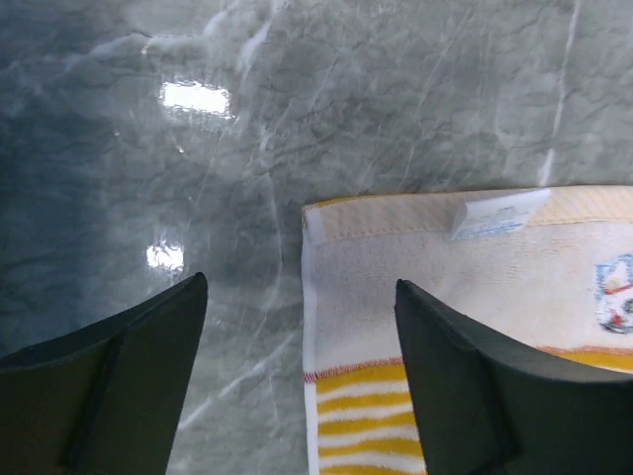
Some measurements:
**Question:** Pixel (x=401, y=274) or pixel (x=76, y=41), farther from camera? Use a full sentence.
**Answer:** For pixel (x=401, y=274) versus pixel (x=76, y=41), the deeper object is pixel (x=401, y=274).

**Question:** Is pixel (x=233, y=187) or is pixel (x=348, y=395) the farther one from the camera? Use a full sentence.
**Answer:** Seen from the camera, of pixel (x=233, y=187) and pixel (x=348, y=395) the further one is pixel (x=348, y=395).

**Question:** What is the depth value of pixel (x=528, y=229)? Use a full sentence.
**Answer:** From the lens, pixel (x=528, y=229) is about 187 mm away.

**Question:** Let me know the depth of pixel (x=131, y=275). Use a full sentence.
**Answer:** Relative to the camera, pixel (x=131, y=275) sits at a depth of 171 mm.

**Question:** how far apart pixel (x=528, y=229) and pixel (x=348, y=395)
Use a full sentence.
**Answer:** The actual distance between pixel (x=528, y=229) and pixel (x=348, y=395) is close to 124 mm.

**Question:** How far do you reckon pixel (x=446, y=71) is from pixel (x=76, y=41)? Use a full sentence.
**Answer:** The distance separating pixel (x=446, y=71) and pixel (x=76, y=41) is roughly 142 mm.

